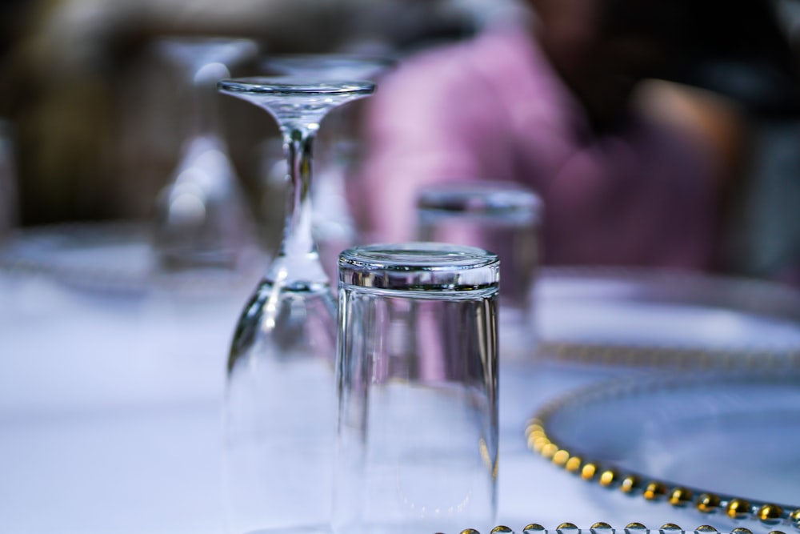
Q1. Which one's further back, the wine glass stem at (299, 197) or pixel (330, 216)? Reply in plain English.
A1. Between the wine glass stem at (299, 197) and pixel (330, 216), the greater distance from the camera belongs to pixel (330, 216).

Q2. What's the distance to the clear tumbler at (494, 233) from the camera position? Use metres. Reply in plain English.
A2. In this image, the depth of the clear tumbler at (494, 233) is roughly 0.963 m.

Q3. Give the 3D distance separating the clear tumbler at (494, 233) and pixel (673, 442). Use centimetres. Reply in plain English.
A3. The direct distance between the clear tumbler at (494, 233) and pixel (673, 442) works out to 20.4 cm.

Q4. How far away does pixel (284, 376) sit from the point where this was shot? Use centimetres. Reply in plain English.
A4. Seen from the camera, pixel (284, 376) lies at a depth of 72.8 cm.

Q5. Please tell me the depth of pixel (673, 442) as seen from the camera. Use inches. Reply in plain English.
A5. From the viewpoint of this photo, pixel (673, 442) is 31.7 in away.

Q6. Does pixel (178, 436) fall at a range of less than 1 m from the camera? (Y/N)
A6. Y

